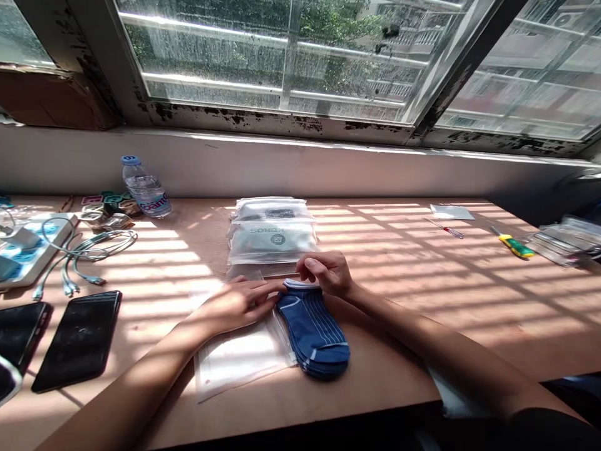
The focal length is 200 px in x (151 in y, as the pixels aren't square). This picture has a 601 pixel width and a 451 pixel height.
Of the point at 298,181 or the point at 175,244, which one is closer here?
the point at 175,244

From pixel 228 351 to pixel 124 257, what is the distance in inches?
13.03

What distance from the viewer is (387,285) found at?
1.418 ft

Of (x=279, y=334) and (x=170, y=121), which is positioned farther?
(x=170, y=121)

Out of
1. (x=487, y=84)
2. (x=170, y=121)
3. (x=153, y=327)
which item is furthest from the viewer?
(x=487, y=84)

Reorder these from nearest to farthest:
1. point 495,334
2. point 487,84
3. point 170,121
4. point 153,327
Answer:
point 153,327 < point 495,334 < point 170,121 < point 487,84

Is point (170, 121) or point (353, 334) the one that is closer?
point (353, 334)

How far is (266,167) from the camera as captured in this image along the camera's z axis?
1.789ft

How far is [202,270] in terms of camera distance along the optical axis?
0.396 meters

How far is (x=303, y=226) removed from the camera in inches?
17.45

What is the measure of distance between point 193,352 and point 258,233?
10.35 inches

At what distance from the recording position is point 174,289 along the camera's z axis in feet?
1.164

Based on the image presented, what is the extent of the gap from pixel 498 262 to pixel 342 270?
0.501 metres

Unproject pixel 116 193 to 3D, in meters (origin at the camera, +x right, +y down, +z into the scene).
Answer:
(-0.503, -0.115, 0.496)

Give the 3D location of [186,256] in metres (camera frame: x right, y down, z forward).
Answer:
(-0.253, 0.091, 0.416)

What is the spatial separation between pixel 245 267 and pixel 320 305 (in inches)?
6.77

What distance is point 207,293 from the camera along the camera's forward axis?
35.6 centimetres

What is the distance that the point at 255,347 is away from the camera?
0.300 meters

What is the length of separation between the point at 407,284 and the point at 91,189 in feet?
2.777

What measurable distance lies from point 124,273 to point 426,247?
2.346ft

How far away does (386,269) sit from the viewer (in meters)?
0.470

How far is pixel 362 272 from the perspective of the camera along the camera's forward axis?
0.453 meters

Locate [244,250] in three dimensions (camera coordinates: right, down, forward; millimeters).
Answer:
(-113, 65, 387)
